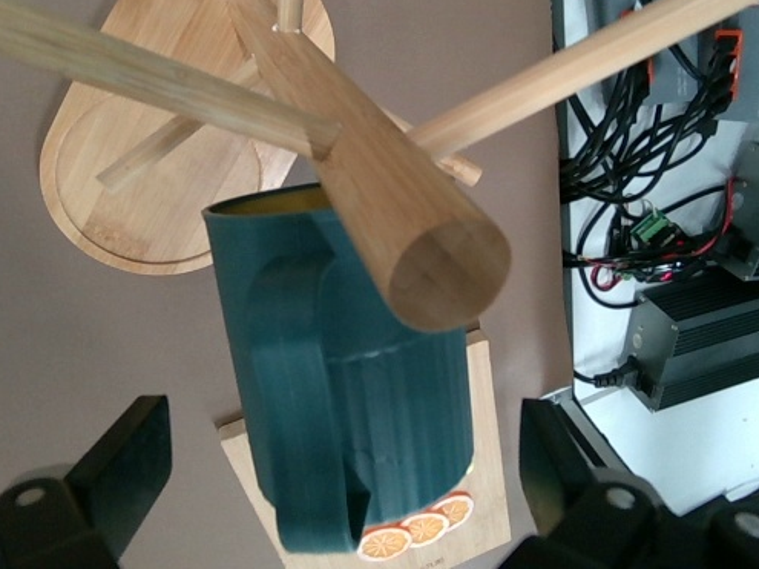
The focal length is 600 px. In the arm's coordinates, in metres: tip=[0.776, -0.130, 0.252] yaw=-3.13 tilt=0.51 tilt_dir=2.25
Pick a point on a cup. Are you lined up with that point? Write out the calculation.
Cup: at (348, 402)
Where the gripper would land: (344, 432)
Gap right in the picture ≈ 0.001 m
Gap up in the picture ≈ 0.014 m
Picture right, in the arm's axes = (cos(yaw), sin(yaw)) = (cos(-3.13), sin(-3.13)) = (-1.000, -0.012)
Picture up, in the arm's axes = (-sin(yaw), cos(yaw)) = (0.012, -1.000)
Move = gap right * picture right + gap up * picture up = 0.001 * (-1.000, -0.012) + 0.014 * (0.012, -1.000) = (-0.001, -0.014) m
New position = tip + move = (0.776, -0.130) + (-0.001, -0.014) = (0.775, -0.144) m
Length of the move = sqrt((-0.001)^2 + (-0.014)^2) = 0.014 m
Lined up (within 0.02 m)? 0.014 < 0.02, so yes
